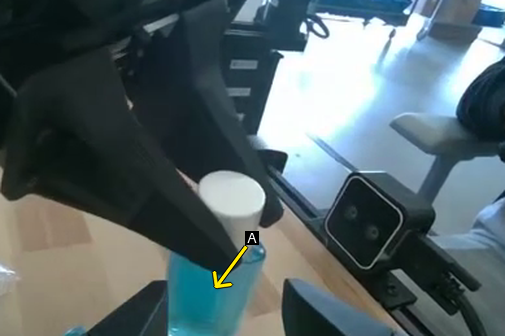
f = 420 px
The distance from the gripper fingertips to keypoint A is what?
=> 4.9cm from the fingertips.
